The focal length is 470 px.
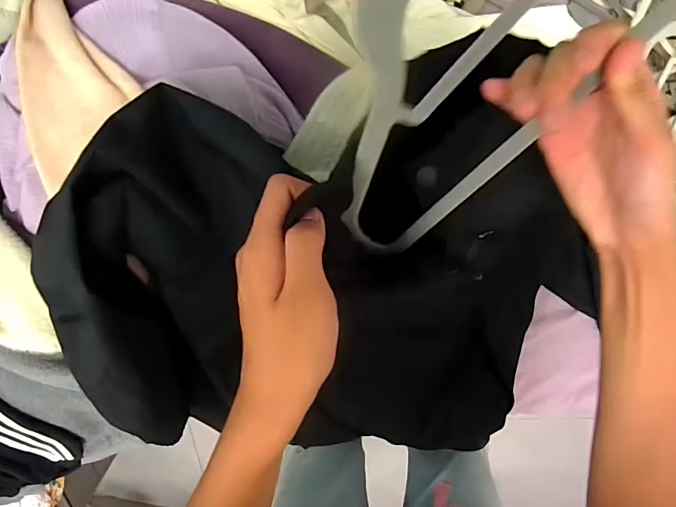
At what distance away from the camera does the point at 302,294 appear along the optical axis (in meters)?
0.234

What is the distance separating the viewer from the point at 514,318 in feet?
1.908

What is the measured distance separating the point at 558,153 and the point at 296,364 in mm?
188

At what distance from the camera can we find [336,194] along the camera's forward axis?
265 mm

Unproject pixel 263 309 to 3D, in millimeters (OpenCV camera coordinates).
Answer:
(-39, 29, 240)

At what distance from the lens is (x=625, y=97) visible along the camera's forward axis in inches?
7.24

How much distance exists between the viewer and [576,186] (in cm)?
24.1

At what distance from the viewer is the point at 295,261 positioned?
0.237 metres

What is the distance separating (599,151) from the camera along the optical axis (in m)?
0.222

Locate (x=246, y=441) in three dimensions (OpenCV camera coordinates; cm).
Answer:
(-5.4, 10.8, 25.0)

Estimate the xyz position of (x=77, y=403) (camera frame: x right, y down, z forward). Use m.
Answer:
(-0.337, 0.179, 0.506)

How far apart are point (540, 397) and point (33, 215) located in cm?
79.4

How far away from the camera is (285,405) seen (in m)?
0.245

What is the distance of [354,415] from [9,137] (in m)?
0.525

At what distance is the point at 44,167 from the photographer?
0.373 m
